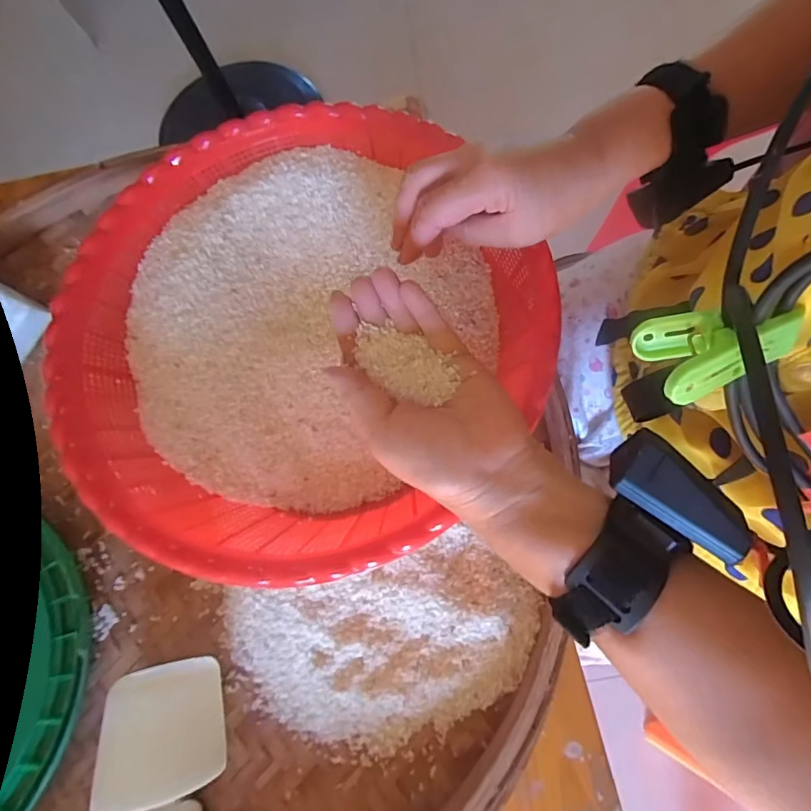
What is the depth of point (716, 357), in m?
0.164
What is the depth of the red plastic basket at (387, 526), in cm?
39.5
